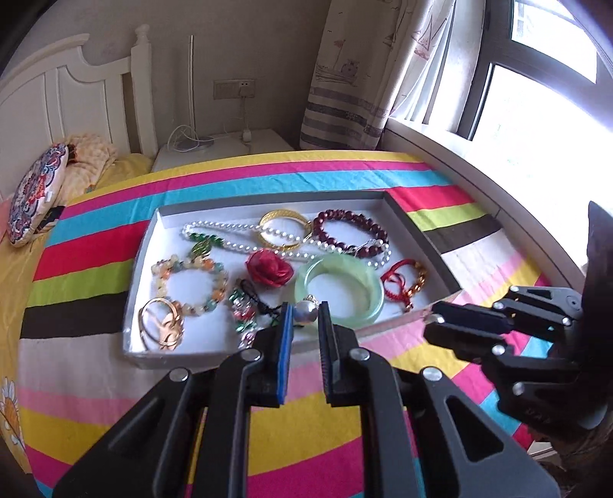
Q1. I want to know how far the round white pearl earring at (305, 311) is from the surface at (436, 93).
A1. 85 cm.

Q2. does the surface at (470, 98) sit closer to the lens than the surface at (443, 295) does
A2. Nope.

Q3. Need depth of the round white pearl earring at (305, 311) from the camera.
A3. 12 cm.

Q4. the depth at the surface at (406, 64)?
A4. 41 cm.

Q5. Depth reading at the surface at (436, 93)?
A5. 57 cm.

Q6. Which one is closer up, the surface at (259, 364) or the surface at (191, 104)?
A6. The surface at (259, 364).

